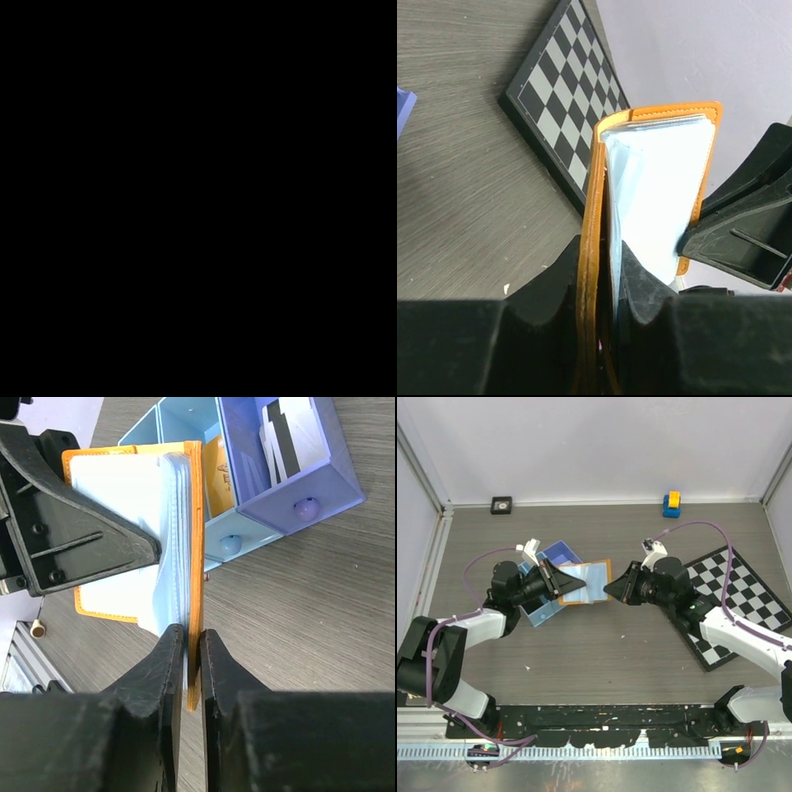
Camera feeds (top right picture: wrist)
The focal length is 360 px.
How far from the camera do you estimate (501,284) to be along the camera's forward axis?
1.058ft

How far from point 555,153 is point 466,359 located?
38.6cm

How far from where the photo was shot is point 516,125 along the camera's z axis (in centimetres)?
38.0

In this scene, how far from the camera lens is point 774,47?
0.64 m

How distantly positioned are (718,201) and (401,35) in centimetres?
26.2

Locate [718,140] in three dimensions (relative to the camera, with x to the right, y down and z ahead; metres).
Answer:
(0.259, -0.119, 0.733)

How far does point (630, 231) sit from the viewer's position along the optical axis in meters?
0.16

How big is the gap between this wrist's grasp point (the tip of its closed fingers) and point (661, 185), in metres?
0.04

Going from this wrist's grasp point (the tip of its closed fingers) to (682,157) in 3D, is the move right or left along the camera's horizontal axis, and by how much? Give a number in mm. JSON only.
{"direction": "right", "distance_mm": 40}

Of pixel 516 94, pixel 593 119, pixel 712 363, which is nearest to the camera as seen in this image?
pixel 712 363

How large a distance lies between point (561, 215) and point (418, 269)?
0.673 ft

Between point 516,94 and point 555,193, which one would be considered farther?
point 555,193

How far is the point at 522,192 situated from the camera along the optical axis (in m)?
0.38

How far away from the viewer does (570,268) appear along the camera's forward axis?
0.340ft

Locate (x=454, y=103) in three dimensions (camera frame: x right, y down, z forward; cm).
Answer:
(-12.1, -8.2, 31.1)

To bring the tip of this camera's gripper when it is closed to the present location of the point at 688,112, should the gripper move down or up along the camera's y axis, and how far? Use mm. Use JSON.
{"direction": "up", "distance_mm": 57}

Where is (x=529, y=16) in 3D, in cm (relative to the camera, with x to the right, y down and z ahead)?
(-8.2, -23.0, 45.3)

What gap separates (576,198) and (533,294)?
0.37m

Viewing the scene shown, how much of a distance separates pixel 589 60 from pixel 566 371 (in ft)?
1.77

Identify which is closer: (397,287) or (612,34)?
(397,287)

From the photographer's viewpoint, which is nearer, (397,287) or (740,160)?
(397,287)

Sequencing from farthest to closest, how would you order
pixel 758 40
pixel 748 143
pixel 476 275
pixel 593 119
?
pixel 748 143, pixel 758 40, pixel 593 119, pixel 476 275

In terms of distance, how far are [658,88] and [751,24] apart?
20.4cm

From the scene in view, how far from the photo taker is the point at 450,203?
287 millimetres

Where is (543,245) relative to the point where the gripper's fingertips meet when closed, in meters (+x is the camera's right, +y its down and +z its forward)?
(-0.056, 0.034, 0.244)

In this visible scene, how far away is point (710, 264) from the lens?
205mm

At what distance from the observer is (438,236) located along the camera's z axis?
0.892 ft
